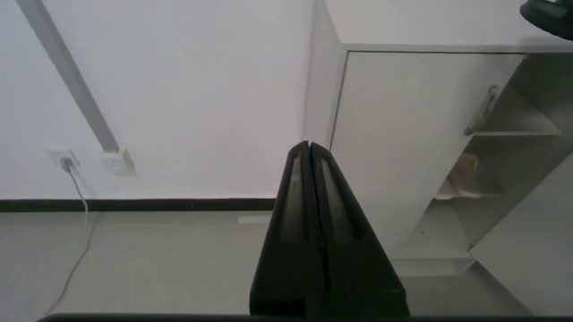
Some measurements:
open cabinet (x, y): (393, 142)
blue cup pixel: Blue cup not found.
